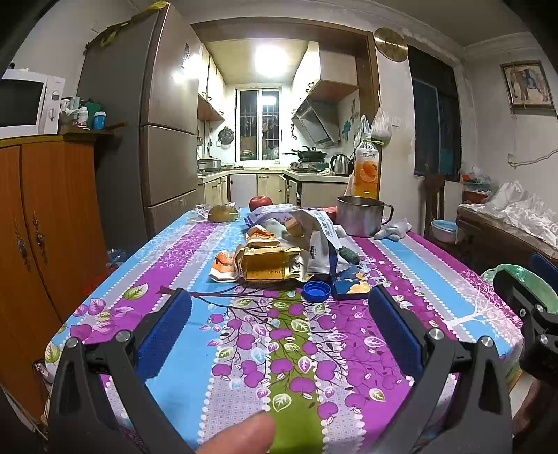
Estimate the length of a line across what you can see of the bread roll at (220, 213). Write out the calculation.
Physical size ≈ 9.8 cm
Endpoints: (208, 213), (238, 213)
Size in the image = 238 - 208 = 30 px
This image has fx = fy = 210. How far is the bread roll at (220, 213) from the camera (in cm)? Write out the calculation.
Depth = focal length * physical size / size in the image = 210 * 9.8 / 30 = 68.6 cm
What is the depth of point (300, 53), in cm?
196.3
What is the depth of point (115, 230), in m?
0.785
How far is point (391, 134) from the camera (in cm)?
138.7
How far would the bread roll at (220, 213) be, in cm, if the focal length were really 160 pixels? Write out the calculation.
Depth = focal length * physical size / size in the image = 160 * 9.8 / 30 = 52.3 cm
